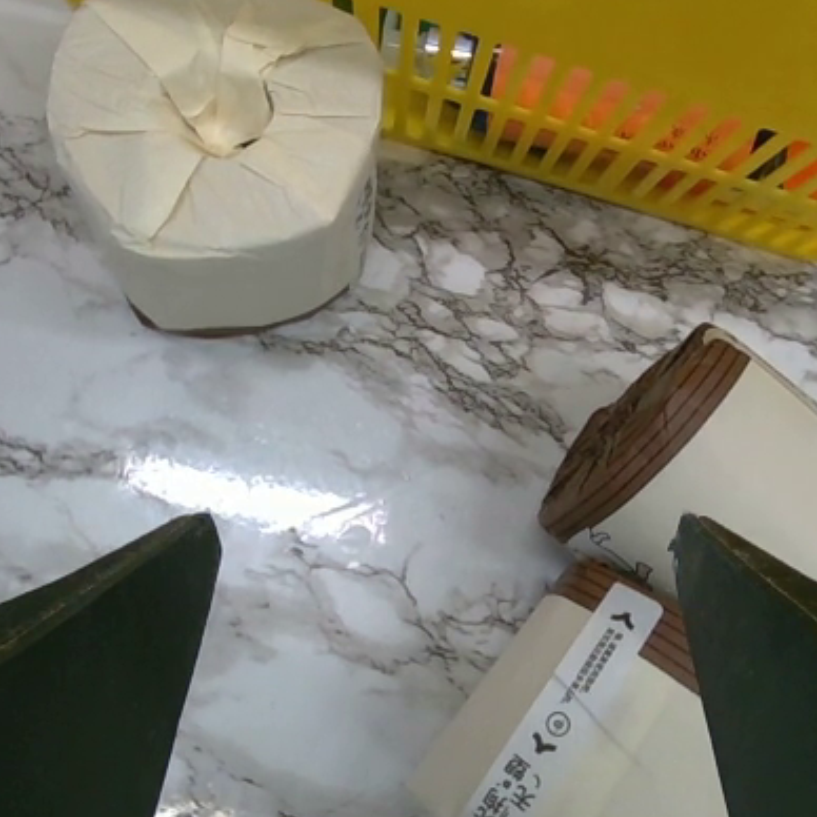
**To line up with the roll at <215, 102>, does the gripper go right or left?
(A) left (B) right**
A

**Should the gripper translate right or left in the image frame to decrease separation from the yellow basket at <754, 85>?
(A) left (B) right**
B

